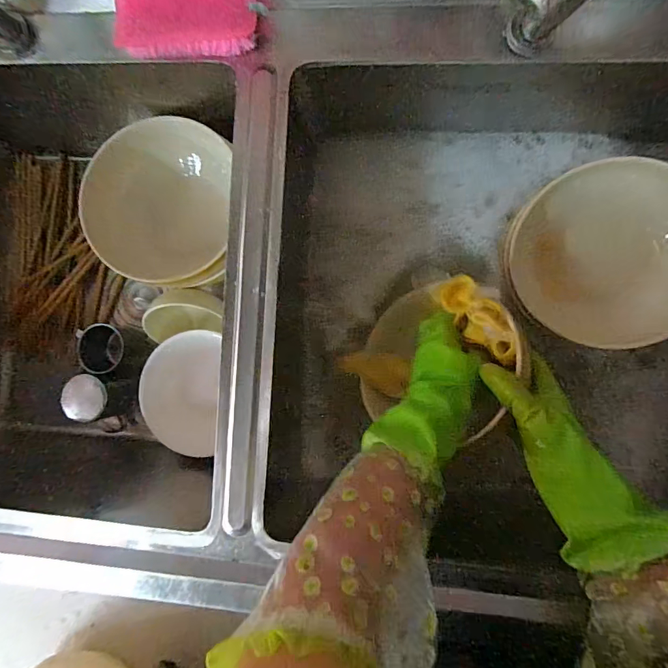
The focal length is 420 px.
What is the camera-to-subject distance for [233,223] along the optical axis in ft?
1.298

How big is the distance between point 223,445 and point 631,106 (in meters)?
0.565

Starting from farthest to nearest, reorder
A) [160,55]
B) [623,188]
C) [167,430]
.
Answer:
[167,430] > [623,188] > [160,55]

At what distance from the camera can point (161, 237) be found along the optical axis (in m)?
0.572

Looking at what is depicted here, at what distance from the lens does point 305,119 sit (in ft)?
1.576

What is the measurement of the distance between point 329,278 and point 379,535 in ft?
1.074

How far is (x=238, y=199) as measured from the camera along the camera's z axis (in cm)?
39.3

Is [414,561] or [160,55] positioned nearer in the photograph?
[414,561]

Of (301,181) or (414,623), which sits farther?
(301,181)

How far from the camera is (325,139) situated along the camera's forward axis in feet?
1.628

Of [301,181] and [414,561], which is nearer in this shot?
[414,561]

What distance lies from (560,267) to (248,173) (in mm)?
412

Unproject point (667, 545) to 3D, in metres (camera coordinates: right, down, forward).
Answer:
(0.240, 0.152, 0.300)

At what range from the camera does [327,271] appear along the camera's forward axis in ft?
1.775

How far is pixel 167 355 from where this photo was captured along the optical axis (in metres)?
0.611

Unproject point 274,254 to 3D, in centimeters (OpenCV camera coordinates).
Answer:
(-5.6, -7.6, 39.7)

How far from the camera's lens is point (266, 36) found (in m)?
0.379

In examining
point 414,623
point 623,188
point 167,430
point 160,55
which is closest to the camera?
point 414,623

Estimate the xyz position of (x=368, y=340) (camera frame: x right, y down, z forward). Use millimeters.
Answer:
(46, 9, 554)

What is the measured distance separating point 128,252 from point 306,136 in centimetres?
27.1

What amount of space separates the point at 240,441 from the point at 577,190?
1.595 ft

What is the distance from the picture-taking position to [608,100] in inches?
18.11

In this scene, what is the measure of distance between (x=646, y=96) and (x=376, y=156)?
0.295 metres
